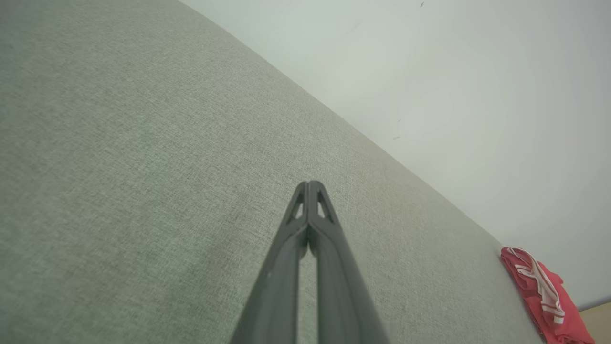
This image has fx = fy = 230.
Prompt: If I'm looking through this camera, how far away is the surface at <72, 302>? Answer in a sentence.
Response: The distance from the camera to the surface at <72, 302> comes out to 10.1 cm.

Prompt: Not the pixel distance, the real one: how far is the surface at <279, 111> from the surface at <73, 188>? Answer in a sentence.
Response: The real-world distance between the surface at <279, 111> and the surface at <73, 188> is approximately 21.3 cm.

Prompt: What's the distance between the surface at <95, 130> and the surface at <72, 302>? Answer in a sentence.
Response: distance from the surface at <95, 130> to the surface at <72, 302> is roughly 10.8 cm

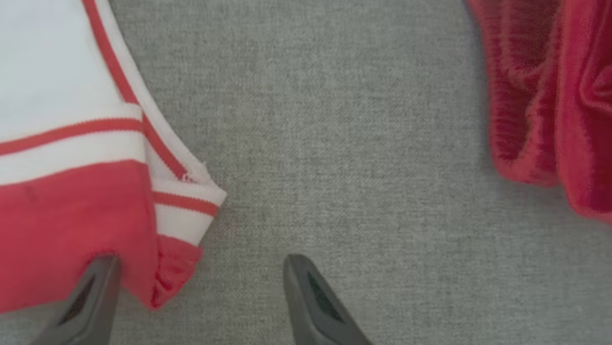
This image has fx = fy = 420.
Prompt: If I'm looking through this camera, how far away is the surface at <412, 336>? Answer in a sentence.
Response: The distance from the camera to the surface at <412, 336> comes out to 12.9 cm.

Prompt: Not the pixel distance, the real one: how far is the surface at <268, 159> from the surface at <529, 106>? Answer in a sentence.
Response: The real-world distance between the surface at <268, 159> and the surface at <529, 106> is approximately 8.0 cm.

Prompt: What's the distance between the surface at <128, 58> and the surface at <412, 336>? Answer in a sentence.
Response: distance from the surface at <128, 58> to the surface at <412, 336> is roughly 12.1 cm

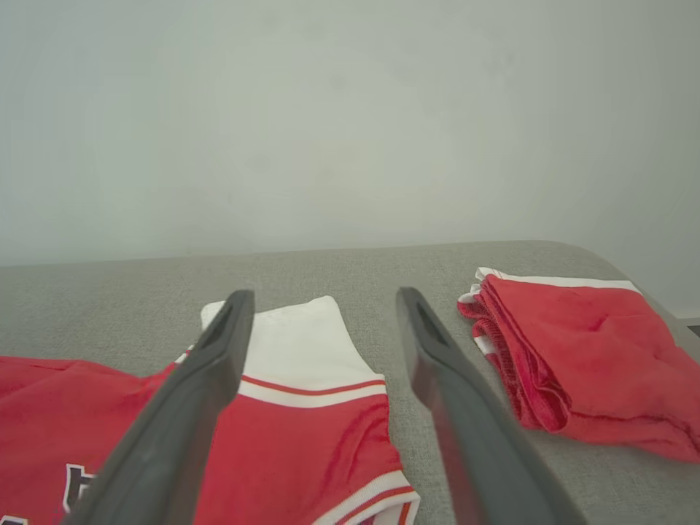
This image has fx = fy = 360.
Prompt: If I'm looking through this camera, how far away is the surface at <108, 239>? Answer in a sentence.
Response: The distance from the camera to the surface at <108, 239> comes out to 58.3 cm.

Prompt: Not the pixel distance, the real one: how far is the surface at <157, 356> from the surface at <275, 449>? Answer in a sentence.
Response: The real-world distance between the surface at <157, 356> and the surface at <275, 449> is approximately 13.9 cm.

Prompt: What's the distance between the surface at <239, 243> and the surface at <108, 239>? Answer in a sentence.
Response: distance from the surface at <239, 243> to the surface at <108, 239> is roughly 21.8 cm

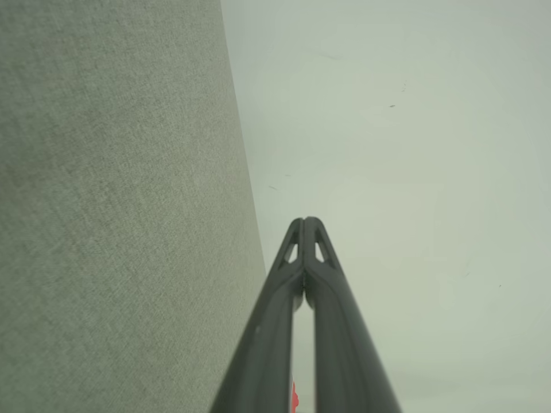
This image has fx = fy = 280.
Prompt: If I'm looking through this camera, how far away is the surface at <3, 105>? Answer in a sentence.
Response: The distance from the camera to the surface at <3, 105> comes out to 12.1 cm.

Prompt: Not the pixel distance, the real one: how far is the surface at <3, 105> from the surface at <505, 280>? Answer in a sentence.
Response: The real-world distance between the surface at <3, 105> and the surface at <505, 280> is approximately 79.0 cm.

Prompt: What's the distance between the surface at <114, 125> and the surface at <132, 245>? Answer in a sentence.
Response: distance from the surface at <114, 125> to the surface at <132, 245> is roughly 8.0 cm

